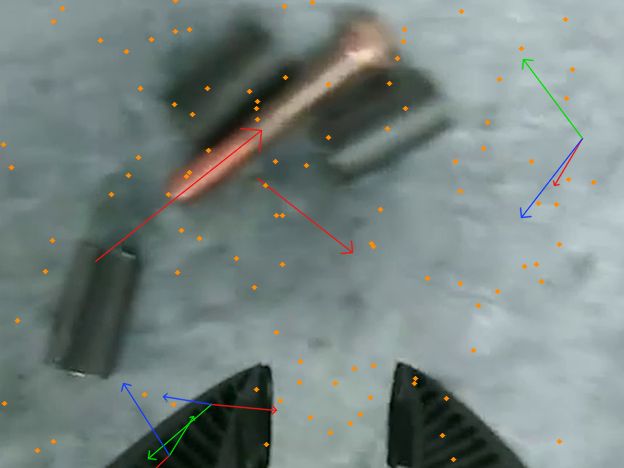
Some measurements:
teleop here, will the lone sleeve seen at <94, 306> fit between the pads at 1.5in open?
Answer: yes
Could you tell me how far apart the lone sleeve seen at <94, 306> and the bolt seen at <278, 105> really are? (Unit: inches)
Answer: 2.9in
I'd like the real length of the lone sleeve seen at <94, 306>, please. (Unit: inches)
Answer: 1.4in
